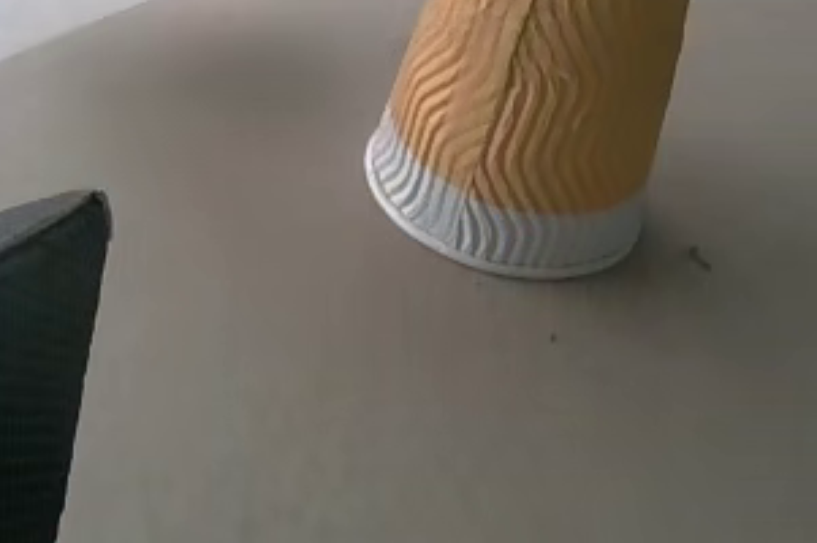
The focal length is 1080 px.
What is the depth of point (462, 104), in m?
0.230
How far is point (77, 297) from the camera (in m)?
0.090
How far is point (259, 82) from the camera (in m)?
0.283
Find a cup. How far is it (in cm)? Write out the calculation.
Location: (514, 142)
Endpoints: (422, 18), (667, 99)
Apparent size = sqrt((667 - 422)**2 + (99 - 18)**2) = 258 px
Actual size ~ 5.5 cm
Distance from the camera = focal length * actual size / apparent size = 1080 * 5.5 / 258 = 23.0 cm
